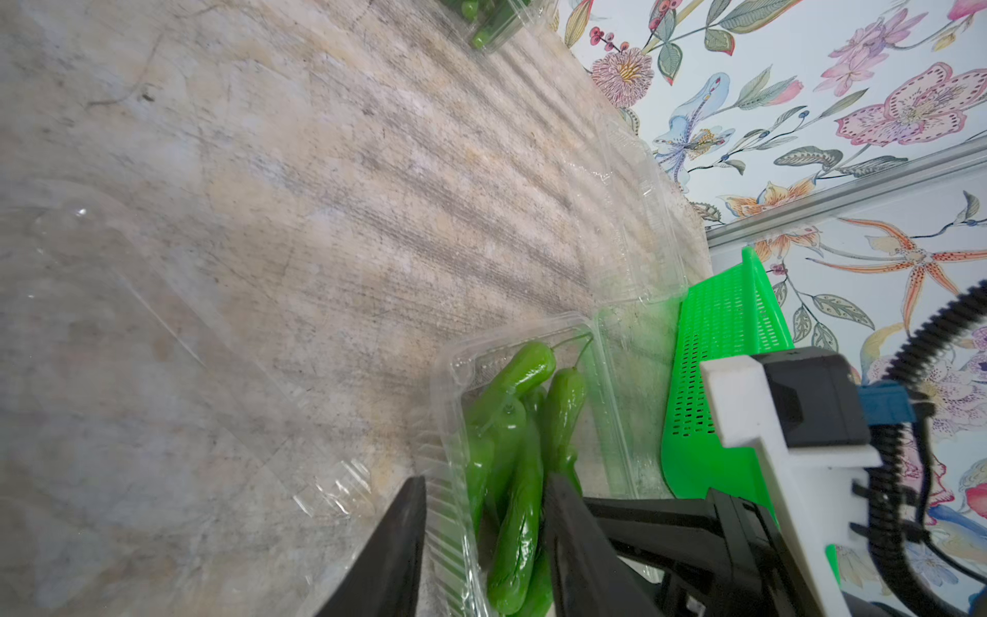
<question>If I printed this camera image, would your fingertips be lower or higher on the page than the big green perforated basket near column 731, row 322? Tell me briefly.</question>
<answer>The fingertips are lower in the camera image.</answer>
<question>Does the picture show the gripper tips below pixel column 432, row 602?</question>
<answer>No.</answer>
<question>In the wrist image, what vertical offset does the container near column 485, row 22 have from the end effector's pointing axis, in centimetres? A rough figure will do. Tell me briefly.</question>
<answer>I'd say 15 cm up.</answer>
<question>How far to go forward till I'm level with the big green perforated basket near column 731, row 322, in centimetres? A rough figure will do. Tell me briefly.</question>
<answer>The big green perforated basket is 28 cm ahead.</answer>
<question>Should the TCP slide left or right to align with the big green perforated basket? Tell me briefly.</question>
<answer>The big green perforated basket? right.</answer>
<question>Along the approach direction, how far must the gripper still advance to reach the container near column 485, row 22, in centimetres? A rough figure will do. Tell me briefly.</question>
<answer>Estimated 29 cm.</answer>
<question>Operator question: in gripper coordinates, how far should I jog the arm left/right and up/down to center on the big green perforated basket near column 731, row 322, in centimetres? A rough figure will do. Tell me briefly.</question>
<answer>Move the gripper 28 cm right and 11 cm down.</answer>
